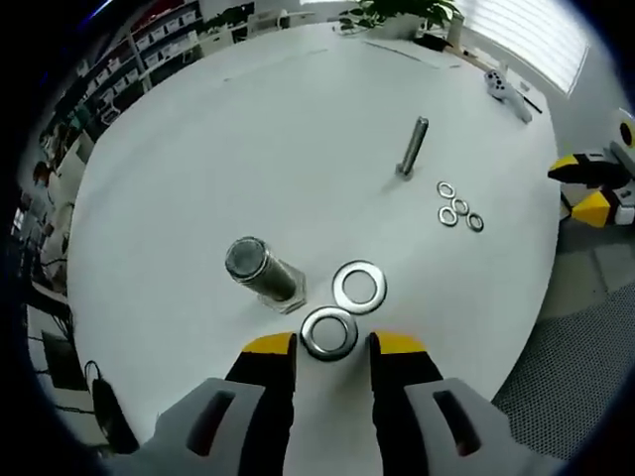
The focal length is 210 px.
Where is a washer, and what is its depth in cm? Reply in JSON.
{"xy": [358, 267], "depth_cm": 14.2}
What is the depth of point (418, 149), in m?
0.142
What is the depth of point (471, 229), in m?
0.151
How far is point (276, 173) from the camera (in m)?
0.178
